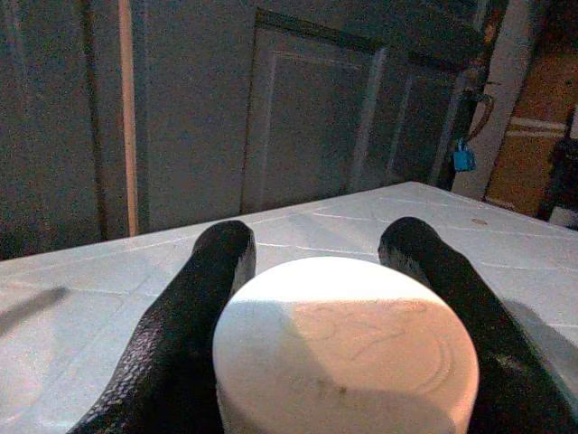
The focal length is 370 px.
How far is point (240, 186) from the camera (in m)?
0.459
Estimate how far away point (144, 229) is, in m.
0.397
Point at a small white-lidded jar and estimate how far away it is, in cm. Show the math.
Pixel: (345, 342)
Edge pixels: (213, 345), (473, 345)
Apparent size = 473 - 213 = 260 px
Physical size ≈ 4.1 cm
Distance = focal length * physical size / apparent size = 370 * 4.1 / 260 = 5.8 cm
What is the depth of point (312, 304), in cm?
6.2
